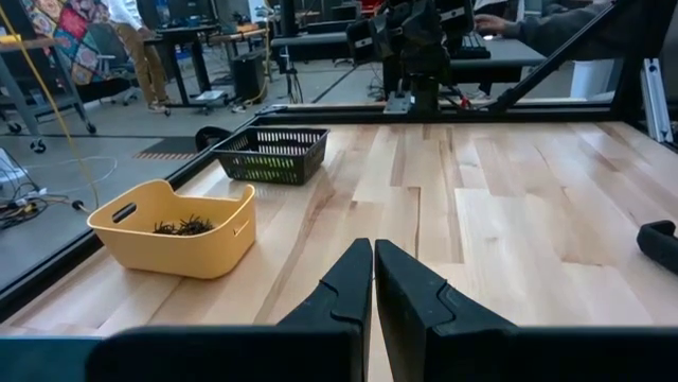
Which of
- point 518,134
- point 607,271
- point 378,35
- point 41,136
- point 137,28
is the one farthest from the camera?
point 137,28

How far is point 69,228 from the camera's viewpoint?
2.06m

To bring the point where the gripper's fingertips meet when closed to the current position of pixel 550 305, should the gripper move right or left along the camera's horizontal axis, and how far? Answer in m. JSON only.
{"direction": "right", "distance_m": 0.159}

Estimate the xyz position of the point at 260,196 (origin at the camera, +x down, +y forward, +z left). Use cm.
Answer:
(0.4, 47.7, 11.4)

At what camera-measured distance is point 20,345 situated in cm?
20.9

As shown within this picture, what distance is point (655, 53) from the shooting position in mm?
568

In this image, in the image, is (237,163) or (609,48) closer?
(237,163)

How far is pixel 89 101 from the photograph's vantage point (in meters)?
4.84

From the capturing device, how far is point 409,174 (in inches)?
19.73

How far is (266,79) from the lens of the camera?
445.0 centimetres

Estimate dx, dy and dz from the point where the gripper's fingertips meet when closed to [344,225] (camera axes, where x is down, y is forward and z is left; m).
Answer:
(0.017, 0.290, 0.007)

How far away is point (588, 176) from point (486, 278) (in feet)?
0.88

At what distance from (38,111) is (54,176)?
134.3cm

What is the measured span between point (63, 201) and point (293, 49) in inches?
90.51

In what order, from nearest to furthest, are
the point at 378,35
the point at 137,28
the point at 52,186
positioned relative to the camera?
the point at 378,35, the point at 52,186, the point at 137,28

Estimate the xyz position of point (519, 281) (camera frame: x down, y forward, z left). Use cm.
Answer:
(7.7, 30.1, -15.6)

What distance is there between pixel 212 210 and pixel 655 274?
1.441 feet

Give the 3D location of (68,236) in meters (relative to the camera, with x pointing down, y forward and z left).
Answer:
(0.246, 1.991, 1.604)

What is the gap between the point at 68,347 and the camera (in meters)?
0.20

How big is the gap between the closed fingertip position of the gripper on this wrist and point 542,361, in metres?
0.07

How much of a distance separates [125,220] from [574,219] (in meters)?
0.49

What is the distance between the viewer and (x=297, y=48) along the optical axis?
1046 millimetres

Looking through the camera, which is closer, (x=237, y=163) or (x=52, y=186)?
(x=237, y=163)

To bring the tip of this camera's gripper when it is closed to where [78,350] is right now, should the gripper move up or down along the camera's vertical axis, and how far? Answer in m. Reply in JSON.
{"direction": "down", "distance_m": 0.075}

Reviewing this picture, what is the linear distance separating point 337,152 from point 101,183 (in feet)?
9.01

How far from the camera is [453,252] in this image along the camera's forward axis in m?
0.34
